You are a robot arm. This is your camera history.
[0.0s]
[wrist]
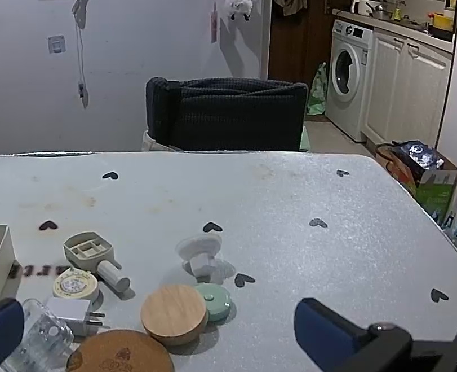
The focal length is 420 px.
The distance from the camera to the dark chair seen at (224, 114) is ninety-three centimetres.
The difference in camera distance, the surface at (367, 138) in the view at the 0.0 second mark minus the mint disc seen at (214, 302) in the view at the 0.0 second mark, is two hundred thirty-eight centimetres.
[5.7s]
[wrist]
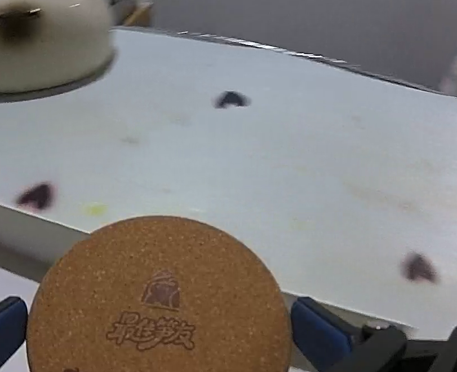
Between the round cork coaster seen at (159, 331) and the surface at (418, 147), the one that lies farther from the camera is the surface at (418, 147).
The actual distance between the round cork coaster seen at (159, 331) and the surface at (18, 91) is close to thirty-six centimetres.
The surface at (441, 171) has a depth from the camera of thirty-five centimetres.
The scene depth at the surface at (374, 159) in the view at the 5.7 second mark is thirty-five centimetres.
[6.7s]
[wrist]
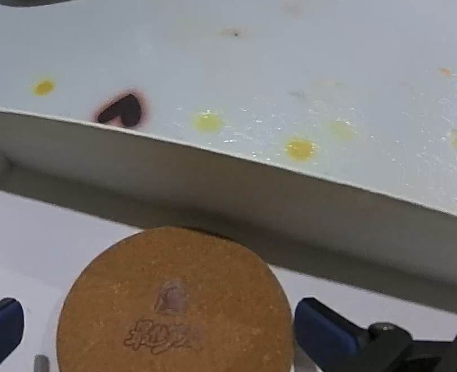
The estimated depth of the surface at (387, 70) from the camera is twenty-five centimetres.
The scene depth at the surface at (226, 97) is twenty-four centimetres.
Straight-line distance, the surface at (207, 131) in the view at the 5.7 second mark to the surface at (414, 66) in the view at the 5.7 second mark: eighty-five centimetres.
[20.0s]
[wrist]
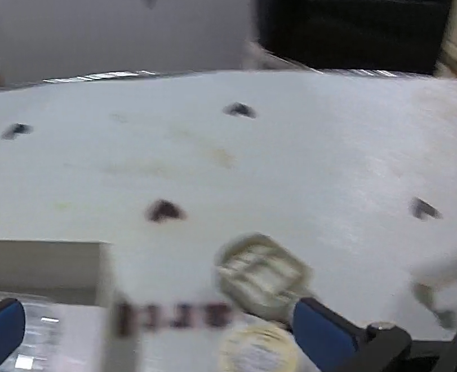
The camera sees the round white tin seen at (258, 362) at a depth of twenty-three centimetres.
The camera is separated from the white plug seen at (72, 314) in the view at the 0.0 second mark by thirty-eight centimetres.
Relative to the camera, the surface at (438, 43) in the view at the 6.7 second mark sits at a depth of twenty-six centimetres.
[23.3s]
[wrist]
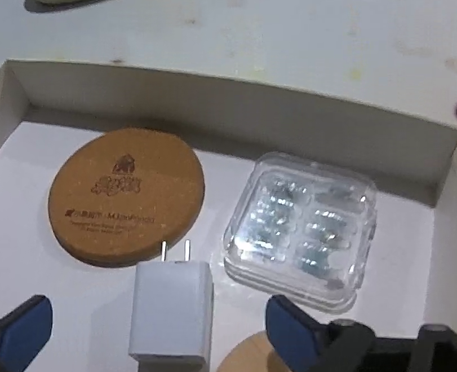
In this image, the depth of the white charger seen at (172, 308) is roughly eighteen centimetres.
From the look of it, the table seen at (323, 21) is thirty-five centimetres from the camera.
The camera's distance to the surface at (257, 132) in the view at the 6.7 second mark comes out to twenty-two centimetres.
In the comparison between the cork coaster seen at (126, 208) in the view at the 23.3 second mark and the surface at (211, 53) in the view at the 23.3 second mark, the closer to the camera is the cork coaster seen at (126, 208) in the view at the 23.3 second mark.
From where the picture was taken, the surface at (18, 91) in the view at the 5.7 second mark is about thirty-eight centimetres away.
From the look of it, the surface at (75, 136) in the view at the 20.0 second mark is forty-three centimetres from the camera.
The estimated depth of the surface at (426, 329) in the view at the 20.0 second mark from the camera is twenty-six centimetres.
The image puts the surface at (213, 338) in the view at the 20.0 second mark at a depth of twenty-six centimetres.
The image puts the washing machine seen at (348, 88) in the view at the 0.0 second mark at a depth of two hundred ninety-six centimetres.
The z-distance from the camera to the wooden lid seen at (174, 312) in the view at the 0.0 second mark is forty centimetres.
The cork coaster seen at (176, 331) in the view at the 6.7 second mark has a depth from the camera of sixteen centimetres.
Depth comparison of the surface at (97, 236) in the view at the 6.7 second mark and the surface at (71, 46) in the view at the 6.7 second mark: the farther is the surface at (71, 46) in the view at the 6.7 second mark.
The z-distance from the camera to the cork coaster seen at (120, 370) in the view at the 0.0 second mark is thirty-five centimetres.
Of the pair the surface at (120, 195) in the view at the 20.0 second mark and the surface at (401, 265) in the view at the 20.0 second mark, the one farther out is the surface at (120, 195) in the view at the 20.0 second mark.
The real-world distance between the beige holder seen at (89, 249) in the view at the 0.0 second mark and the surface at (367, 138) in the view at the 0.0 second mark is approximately two hundred sixty-two centimetres.
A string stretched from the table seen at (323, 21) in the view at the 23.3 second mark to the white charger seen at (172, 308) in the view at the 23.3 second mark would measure twenty-eight centimetres.
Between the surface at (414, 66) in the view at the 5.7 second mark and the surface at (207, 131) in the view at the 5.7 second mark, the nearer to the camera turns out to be the surface at (207, 131) in the view at the 5.7 second mark.
